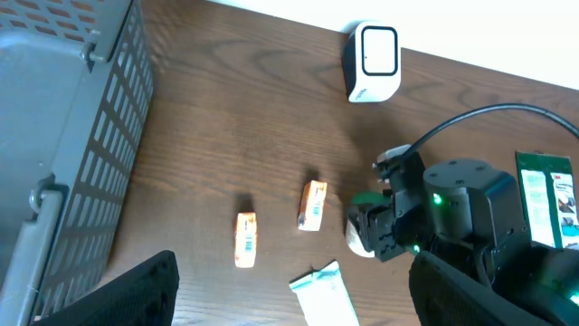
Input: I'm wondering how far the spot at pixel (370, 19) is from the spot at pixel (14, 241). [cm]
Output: 66.3 cm
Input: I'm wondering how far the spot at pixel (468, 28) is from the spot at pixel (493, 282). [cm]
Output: 50.2 cm
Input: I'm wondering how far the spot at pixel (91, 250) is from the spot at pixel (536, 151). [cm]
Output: 84.3 cm
